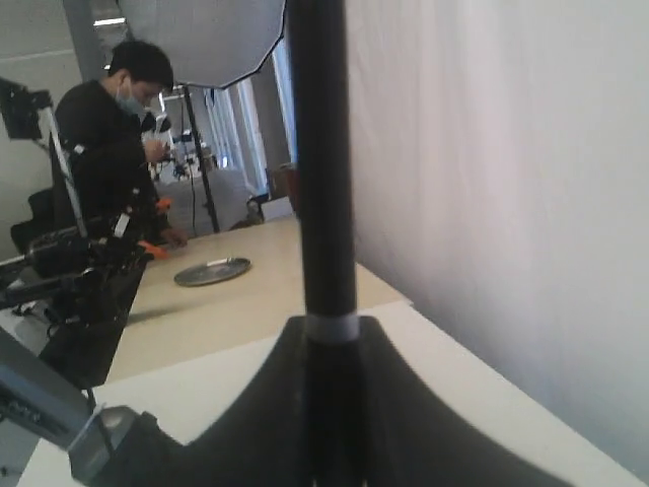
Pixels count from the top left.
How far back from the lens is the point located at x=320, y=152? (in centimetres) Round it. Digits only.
9
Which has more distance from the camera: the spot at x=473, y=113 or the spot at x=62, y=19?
spot at x=62, y=19
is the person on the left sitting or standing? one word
standing
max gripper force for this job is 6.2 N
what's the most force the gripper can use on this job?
the gripper can use up to 6.2 N.
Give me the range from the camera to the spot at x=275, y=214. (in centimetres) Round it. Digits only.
320
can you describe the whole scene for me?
it's an indoor workspace with a long table that has a round metal tray on it, and a white sheet or curtain down the right side. a person in dark clothes and a face mask is at the left side of the table, near some black equipment. a thick black pole runs down the middle of the view, close to the camera.
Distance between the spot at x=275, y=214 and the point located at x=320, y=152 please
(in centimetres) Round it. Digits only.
312
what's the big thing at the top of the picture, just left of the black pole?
a photo softbox light
